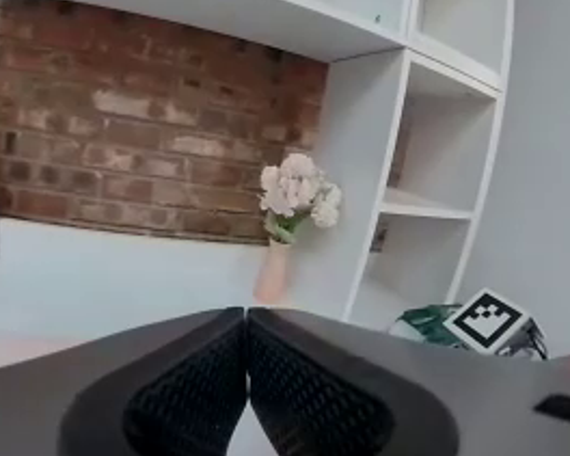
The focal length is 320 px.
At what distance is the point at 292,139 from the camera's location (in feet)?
2.46

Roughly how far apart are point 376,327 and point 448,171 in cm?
36.3

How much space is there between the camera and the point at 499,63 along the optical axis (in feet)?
1.80

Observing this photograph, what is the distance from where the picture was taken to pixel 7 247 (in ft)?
1.66

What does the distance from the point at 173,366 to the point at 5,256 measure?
0.66m

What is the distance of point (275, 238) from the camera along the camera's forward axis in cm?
63.0

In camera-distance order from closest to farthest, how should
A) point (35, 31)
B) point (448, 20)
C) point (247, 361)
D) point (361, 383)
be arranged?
point (361, 383) → point (247, 361) → point (35, 31) → point (448, 20)

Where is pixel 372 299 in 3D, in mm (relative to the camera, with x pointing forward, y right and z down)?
(763, 200, 167)

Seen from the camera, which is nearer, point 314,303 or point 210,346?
point 210,346

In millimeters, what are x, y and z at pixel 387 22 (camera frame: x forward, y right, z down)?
(445, 173, -318)

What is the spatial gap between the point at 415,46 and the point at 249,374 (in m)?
0.51

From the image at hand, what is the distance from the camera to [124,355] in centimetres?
8.0

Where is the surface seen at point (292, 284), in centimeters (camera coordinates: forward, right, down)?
(72.7, 1.7, 12.3)

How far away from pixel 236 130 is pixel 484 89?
1.698 ft

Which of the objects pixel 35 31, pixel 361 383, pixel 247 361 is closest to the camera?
pixel 361 383

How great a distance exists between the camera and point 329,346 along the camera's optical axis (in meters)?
0.09

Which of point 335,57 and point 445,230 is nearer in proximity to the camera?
point 335,57

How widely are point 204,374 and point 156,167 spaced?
24.92 inches

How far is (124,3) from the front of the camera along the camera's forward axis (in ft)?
1.35

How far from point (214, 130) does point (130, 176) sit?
0.21 meters

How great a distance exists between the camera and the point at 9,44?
433 millimetres

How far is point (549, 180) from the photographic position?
77.6 cm
